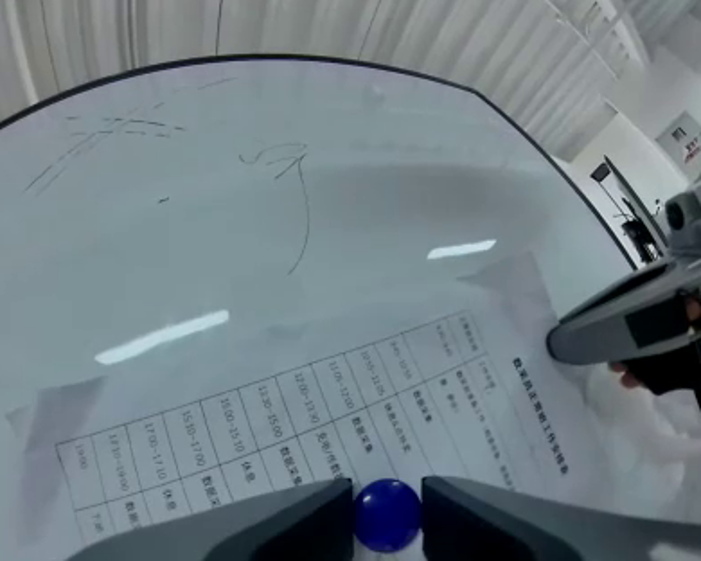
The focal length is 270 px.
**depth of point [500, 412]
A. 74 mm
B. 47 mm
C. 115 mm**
C.

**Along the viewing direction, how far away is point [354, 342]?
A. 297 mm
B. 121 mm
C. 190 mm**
B.

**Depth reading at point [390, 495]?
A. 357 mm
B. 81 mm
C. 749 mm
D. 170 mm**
B.

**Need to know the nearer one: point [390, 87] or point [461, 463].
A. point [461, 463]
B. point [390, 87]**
A.

